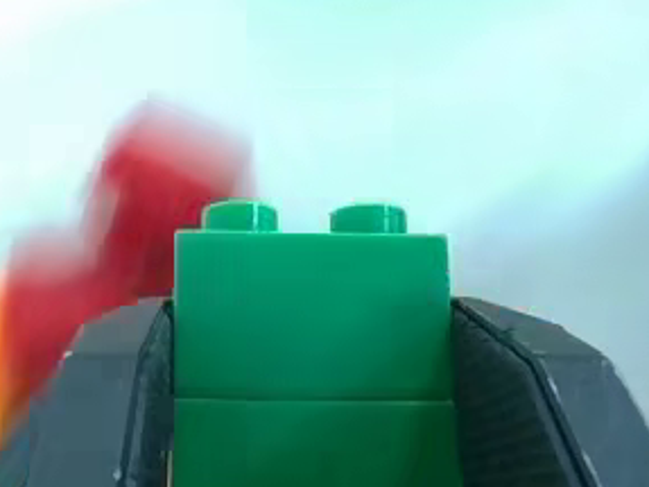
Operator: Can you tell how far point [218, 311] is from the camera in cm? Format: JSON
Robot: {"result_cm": 9.4}
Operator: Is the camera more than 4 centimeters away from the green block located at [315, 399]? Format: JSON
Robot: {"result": true}
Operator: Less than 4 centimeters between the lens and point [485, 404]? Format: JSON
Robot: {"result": false}
